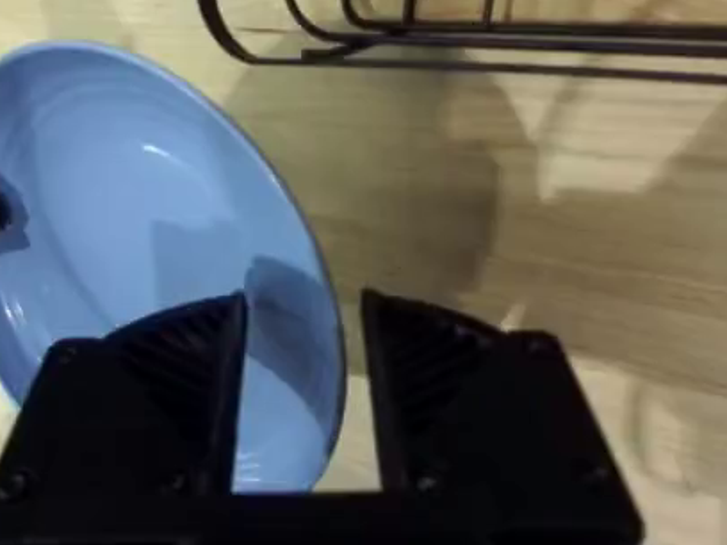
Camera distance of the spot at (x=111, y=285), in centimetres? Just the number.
24.2
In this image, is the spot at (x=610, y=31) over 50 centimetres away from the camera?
No.
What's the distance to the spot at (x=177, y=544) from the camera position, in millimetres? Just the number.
99
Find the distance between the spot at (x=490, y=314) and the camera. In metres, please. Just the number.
0.317
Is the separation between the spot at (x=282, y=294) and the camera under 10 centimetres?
No.
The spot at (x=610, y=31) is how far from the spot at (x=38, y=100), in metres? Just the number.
0.216
